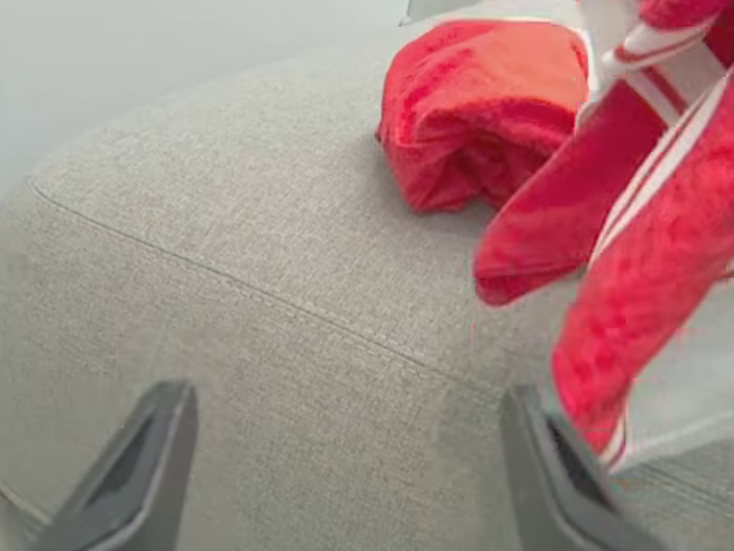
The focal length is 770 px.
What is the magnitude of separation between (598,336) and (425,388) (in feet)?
0.534

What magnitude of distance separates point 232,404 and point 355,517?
0.262 feet

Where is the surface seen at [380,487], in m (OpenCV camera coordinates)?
(0.007, 0.095, 0.336)

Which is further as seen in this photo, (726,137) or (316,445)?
(316,445)

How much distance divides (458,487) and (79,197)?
258 millimetres

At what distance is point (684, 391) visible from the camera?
0.754 feet

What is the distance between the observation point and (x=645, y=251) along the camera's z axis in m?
0.176

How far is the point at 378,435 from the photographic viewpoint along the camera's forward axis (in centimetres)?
33.6

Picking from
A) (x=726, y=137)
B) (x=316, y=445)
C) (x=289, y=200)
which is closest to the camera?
(x=726, y=137)

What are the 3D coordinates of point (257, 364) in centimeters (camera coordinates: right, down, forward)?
(-5.1, 4.2, 36.0)

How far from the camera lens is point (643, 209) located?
0.181 m

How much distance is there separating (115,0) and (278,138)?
43.5cm

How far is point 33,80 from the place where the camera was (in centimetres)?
73.4

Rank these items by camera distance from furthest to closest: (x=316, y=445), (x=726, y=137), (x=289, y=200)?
(x=289, y=200), (x=316, y=445), (x=726, y=137)

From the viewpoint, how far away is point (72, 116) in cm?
78.9

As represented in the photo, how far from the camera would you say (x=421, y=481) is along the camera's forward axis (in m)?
0.329

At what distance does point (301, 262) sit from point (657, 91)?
0.204 meters

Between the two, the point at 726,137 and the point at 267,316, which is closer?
the point at 726,137

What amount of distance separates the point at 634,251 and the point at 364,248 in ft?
0.699

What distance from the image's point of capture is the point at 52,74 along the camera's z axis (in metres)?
0.752

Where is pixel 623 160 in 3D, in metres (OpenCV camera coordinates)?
(0.072, -0.032, 0.223)

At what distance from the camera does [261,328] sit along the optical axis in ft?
1.190
